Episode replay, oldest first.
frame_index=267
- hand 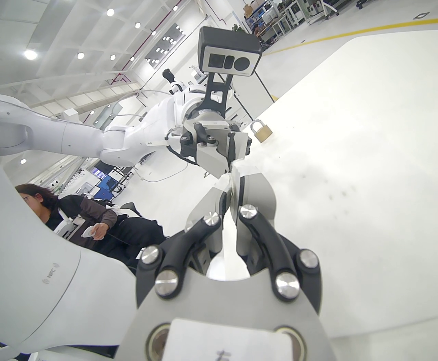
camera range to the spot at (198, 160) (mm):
232
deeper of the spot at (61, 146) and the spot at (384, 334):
spot at (61, 146)
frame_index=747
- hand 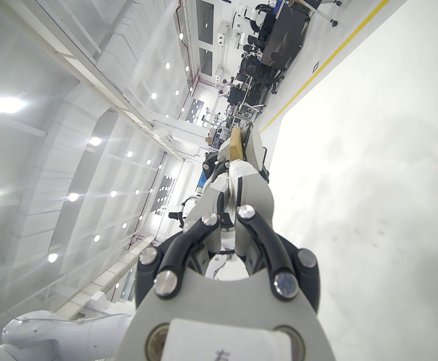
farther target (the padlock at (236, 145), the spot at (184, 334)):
padlock at (236, 145)
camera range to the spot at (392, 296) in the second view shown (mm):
158
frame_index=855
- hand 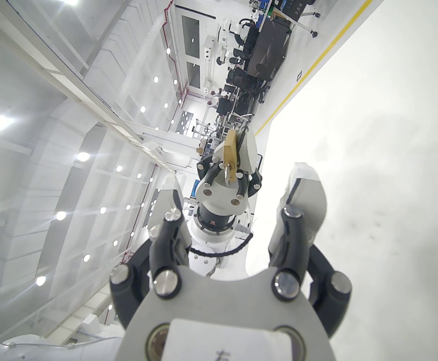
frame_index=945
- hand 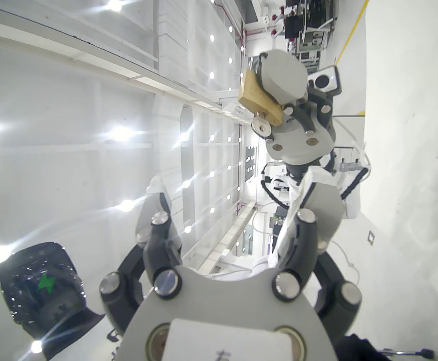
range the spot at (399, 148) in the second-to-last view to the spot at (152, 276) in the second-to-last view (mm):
290
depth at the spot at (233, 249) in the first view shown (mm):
298
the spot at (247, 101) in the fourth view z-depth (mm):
180
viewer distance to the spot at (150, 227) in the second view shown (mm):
7172
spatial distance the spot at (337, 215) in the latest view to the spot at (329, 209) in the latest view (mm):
5
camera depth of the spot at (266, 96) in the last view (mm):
189
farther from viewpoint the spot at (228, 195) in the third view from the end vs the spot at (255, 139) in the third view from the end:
spot at (255, 139) in the third view from the end
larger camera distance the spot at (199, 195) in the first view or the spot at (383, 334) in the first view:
spot at (199, 195) in the first view
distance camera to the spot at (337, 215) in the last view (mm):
92
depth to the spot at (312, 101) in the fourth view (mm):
211
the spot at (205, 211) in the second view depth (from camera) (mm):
114
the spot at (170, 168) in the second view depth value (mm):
7395
